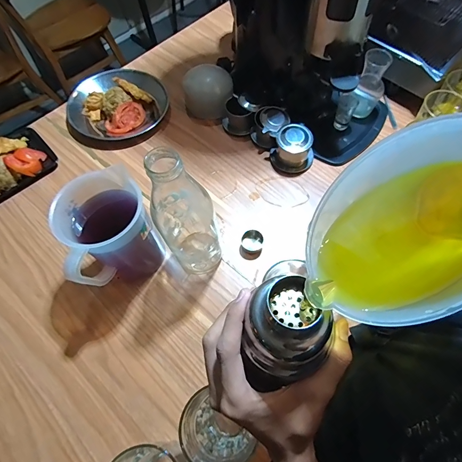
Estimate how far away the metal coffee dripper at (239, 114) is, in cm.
68.4
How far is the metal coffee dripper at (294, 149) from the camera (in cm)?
64.3
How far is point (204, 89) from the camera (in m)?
0.68
